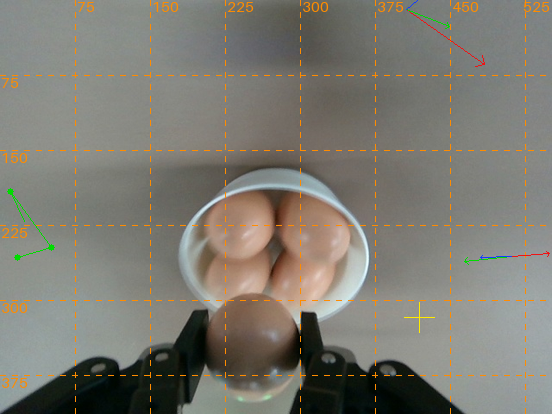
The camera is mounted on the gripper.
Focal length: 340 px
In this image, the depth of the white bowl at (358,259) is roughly 21.9 cm.
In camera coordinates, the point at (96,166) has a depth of 23.2 cm.
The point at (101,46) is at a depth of 19.0 cm.
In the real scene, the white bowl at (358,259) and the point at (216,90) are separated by 13.9 cm, point to point.
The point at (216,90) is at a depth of 20.2 cm.
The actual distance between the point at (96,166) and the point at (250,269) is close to 13.0 cm.
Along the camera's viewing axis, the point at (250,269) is 22.0 cm out.
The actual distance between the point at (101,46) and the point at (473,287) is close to 33.1 cm.
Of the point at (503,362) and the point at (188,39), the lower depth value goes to the point at (188,39).
